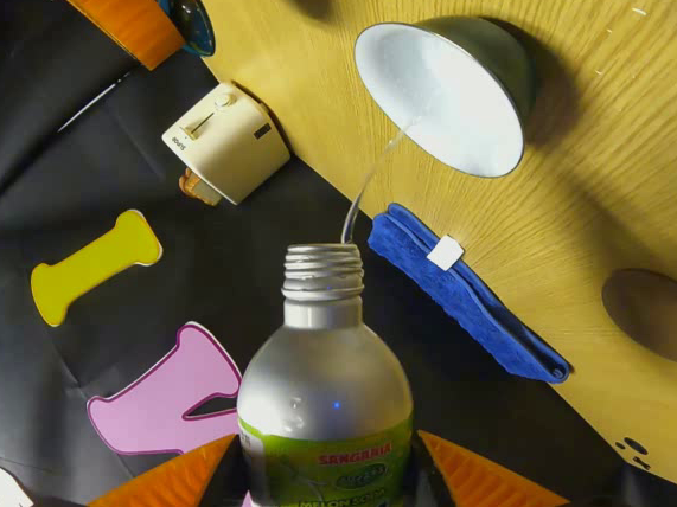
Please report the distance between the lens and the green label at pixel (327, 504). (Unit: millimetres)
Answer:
95 mm.
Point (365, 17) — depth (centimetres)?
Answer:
19 cm.
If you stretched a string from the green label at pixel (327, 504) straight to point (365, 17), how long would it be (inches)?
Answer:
11 in.
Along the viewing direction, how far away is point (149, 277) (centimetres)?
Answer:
62 cm.
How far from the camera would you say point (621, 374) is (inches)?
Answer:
11 in.
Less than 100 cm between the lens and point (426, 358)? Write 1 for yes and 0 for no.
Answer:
1
